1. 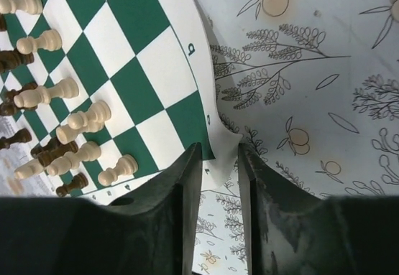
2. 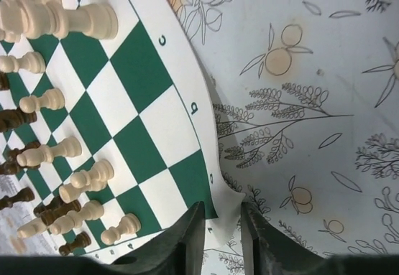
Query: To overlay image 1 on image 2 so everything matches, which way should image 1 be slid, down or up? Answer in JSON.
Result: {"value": "down"}
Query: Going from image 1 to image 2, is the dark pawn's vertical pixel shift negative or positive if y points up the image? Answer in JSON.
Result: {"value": "negative"}
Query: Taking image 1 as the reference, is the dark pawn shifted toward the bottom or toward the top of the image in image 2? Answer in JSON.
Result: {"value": "toward the bottom"}
